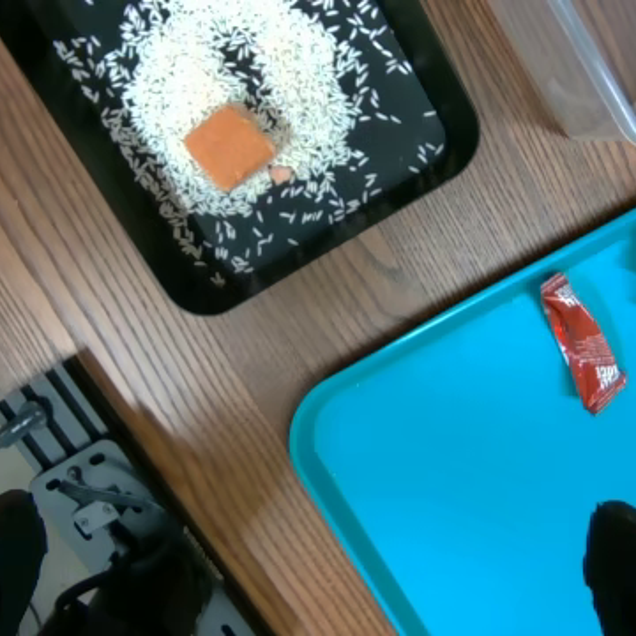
Question: With x set to the orange cube at 230,147's center column, would img[:, :x] contain the red candy wrapper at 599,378's center?
Answer: No

Question: A vertical line starts at the photo's centre and slides sideways. To cross the red candy wrapper before reaching a side edge, which way should it slide, right or left?
Answer: Right

